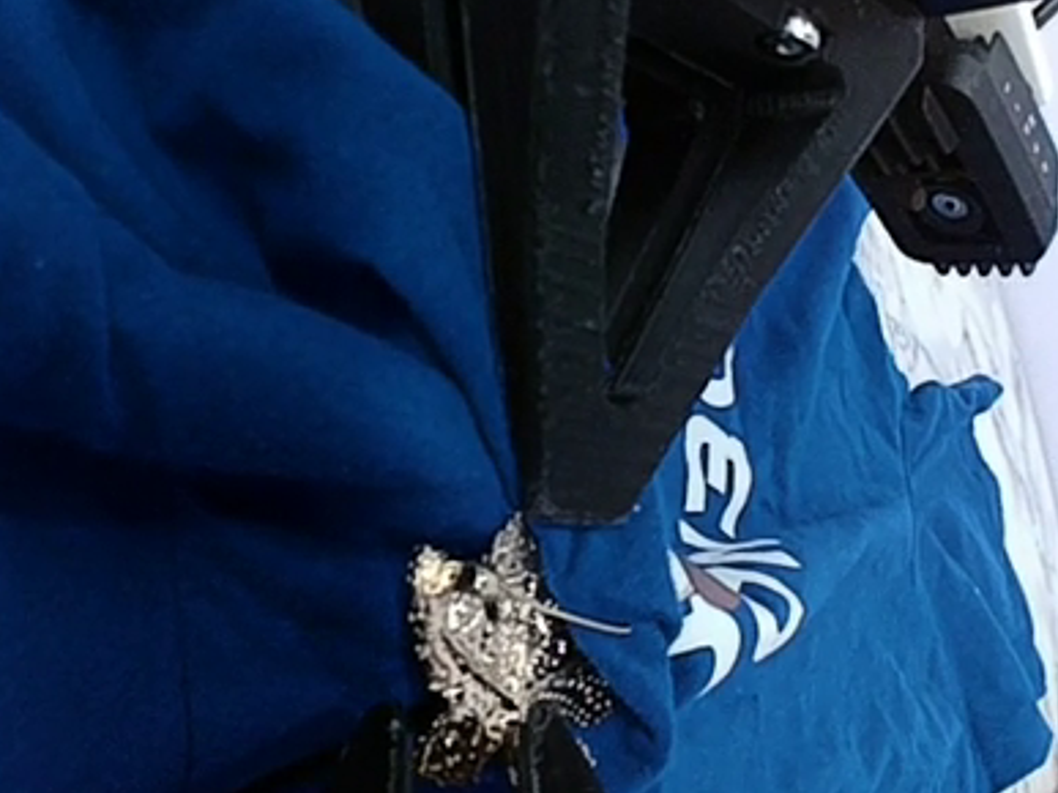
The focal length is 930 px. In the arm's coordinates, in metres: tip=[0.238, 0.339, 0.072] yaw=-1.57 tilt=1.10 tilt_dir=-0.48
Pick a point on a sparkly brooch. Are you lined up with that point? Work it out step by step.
Sparkly brooch: at (496, 652)
Spot straight below the gripper: (461, 739)
Error right in the picture ≈ 0.000 m
Error up in the picture ≈ 0.010 m
Picture right, in the arm's axes = (cos(yaw), sin(yaw)) = (cos(-1.57), sin(-1.57)) = (0.001, -1.000)
Picture up, in the arm's axes = (-sin(yaw), cos(yaw)) = (1.000, 0.001)
Move = error right * picture right + error up * picture up = 0.000 * (0.001, -1.000) + 0.010 * (1.000, 0.001) = (0.010, 0.000) m
Target = tip + move = (0.238, 0.339) + (0.010, 0.000) = (0.248, 0.339) m
Length of the move = sqrt(0.010^2 + 0.000^2) = 0.010 m
Lined up (within 0.02 m)? 0.010 < 0.02, so yes
